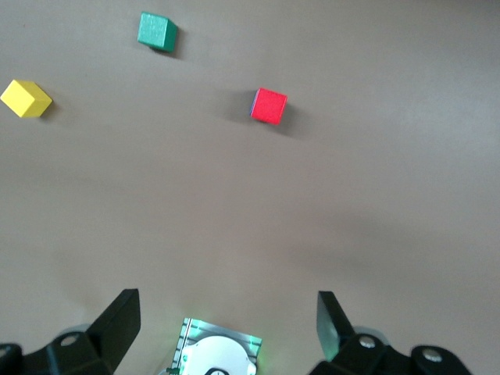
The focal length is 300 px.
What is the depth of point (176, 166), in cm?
62.8
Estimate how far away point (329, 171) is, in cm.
61.3
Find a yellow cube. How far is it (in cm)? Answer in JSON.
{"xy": [23, 97], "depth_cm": 56.0}
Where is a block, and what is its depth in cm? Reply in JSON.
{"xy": [157, 29], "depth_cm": 51.6}
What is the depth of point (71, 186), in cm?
65.3
